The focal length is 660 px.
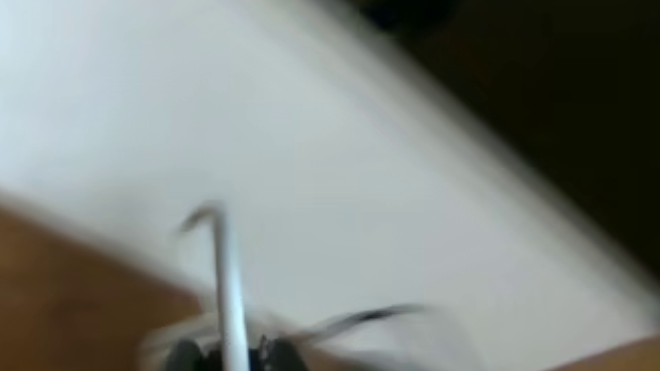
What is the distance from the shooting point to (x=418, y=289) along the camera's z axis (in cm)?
90.2

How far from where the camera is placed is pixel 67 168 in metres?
0.631

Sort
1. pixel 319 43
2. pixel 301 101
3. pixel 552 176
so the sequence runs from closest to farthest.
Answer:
pixel 319 43 → pixel 301 101 → pixel 552 176

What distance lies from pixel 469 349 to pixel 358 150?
52.6 cm

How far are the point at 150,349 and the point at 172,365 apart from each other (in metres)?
0.685

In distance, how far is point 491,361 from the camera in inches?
43.67

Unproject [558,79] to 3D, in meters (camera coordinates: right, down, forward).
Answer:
(0.268, -0.128, 0.823)

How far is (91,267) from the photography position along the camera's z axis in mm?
707

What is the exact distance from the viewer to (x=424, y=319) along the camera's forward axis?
0.972 metres

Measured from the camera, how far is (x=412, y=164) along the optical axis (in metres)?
0.694

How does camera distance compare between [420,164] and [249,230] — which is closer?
[420,164]

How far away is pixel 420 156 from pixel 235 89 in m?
0.213

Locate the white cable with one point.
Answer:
(231, 285)

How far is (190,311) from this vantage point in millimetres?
804

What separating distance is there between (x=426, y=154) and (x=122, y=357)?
0.385 metres

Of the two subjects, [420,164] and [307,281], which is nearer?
[420,164]

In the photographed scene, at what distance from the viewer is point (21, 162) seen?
614mm

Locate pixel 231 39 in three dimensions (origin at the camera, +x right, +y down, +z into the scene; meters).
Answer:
(-0.083, -0.122, 0.535)
